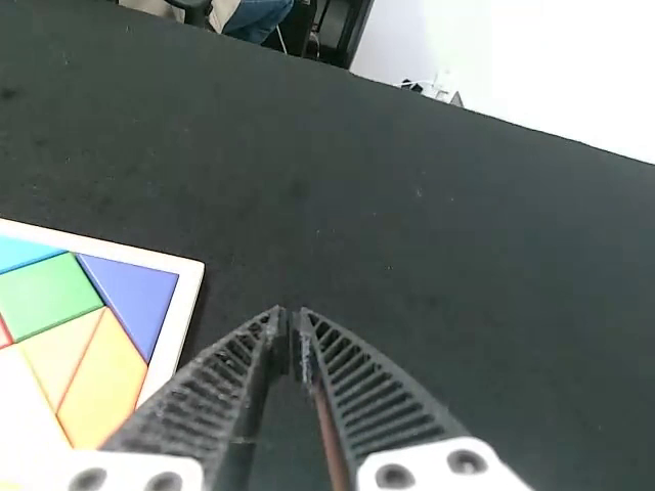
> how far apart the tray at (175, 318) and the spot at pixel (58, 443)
2.5 inches
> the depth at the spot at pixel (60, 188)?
9.6 inches
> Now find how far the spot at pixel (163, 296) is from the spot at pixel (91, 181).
3.3 inches
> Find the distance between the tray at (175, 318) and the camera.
8.3 inches
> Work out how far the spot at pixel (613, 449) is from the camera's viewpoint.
9.1 inches
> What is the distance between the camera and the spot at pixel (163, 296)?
8.5 inches
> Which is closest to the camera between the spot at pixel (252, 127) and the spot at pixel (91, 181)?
the spot at pixel (91, 181)
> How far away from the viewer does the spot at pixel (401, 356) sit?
9.2 inches
